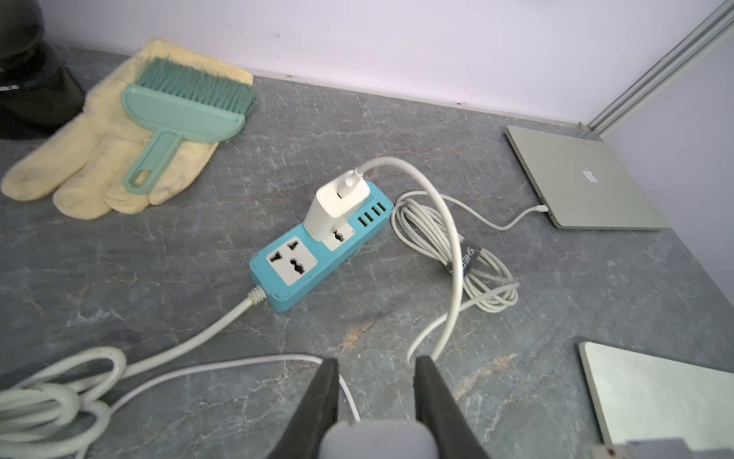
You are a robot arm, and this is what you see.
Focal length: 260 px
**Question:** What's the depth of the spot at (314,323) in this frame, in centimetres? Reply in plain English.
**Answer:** I'd estimate 24.2 cm.

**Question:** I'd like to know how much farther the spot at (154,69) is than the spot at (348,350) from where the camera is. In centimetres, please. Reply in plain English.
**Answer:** The spot at (154,69) sits 7.1 cm further back.

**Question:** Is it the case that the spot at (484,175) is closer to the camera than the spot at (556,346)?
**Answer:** No.

